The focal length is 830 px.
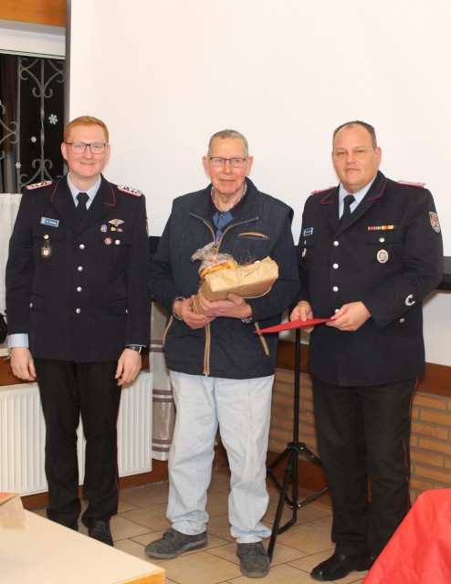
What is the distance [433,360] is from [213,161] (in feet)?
4.31

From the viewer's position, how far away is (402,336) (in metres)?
2.92

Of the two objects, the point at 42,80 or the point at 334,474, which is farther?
the point at 42,80

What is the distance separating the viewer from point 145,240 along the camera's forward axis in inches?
130

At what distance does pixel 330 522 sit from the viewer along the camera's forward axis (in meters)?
3.78

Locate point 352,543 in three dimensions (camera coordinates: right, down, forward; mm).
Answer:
(481, 951, 3133)

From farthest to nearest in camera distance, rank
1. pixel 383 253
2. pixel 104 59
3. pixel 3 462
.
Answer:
pixel 104 59 → pixel 3 462 → pixel 383 253

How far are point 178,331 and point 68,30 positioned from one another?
2.06m

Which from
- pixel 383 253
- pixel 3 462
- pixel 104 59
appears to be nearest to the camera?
pixel 383 253

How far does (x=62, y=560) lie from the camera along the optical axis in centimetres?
135

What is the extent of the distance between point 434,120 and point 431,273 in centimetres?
63

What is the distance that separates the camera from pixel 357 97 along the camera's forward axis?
10.8ft

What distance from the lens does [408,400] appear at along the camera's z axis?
293cm

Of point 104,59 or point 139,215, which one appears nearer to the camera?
point 139,215

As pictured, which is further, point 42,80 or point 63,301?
point 42,80

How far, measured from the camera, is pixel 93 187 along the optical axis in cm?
325

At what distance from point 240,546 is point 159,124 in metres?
2.07

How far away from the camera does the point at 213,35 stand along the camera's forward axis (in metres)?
3.86

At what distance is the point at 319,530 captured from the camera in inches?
145

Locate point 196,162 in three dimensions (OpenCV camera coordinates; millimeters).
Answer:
(-138, -618, 3967)

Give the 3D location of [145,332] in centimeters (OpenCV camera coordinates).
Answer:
(-31, 16, 325)

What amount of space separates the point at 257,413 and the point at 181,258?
2.16 ft

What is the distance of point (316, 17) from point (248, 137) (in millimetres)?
594
